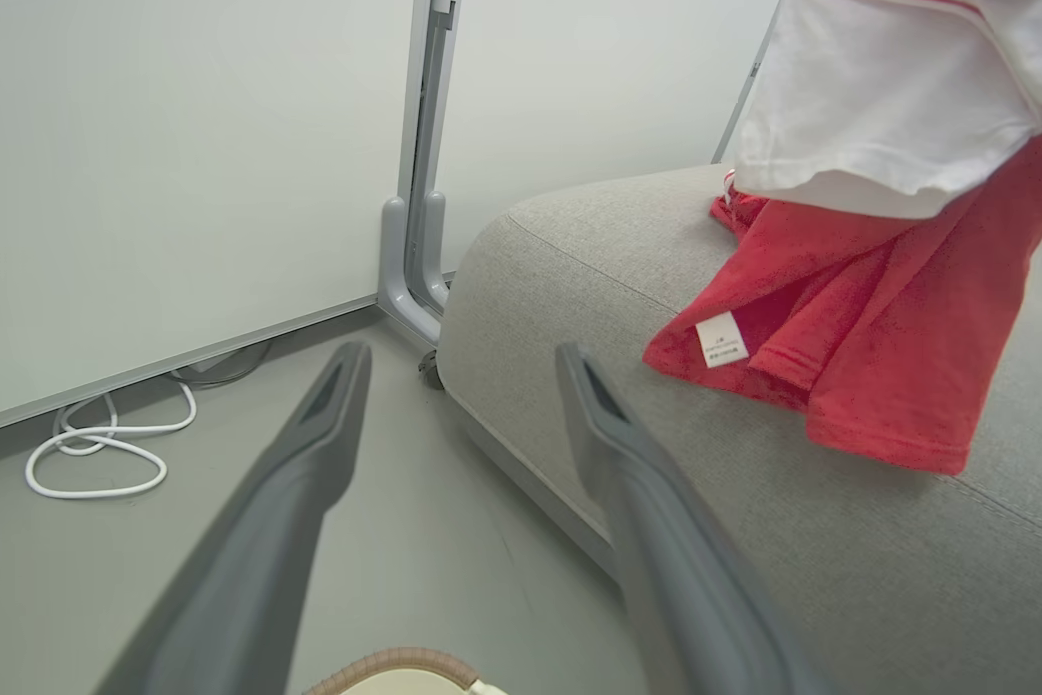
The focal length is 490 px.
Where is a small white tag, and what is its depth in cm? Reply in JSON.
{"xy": [722, 339], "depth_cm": 32.4}
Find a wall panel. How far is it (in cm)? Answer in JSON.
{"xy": [93, 176], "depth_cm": 45.4}
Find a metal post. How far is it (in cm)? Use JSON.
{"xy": [421, 226], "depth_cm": 78.6}
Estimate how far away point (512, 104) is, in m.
0.786
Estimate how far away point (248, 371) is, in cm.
71.4
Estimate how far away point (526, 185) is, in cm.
91.8
